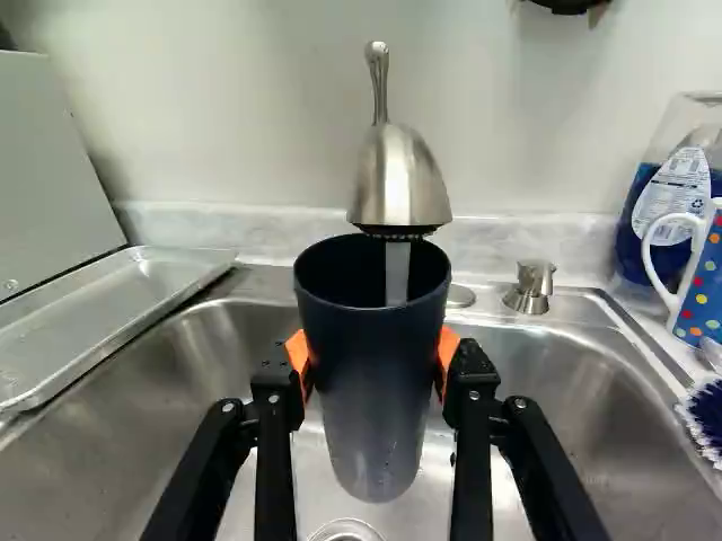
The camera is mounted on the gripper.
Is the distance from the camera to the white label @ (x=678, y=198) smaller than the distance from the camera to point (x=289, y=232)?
yes
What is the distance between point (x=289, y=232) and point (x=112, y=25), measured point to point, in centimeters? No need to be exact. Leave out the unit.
40
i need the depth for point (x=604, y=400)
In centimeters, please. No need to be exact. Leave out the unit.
28
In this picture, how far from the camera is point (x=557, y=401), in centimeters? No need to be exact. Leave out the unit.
31
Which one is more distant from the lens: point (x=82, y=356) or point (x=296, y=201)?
point (x=296, y=201)
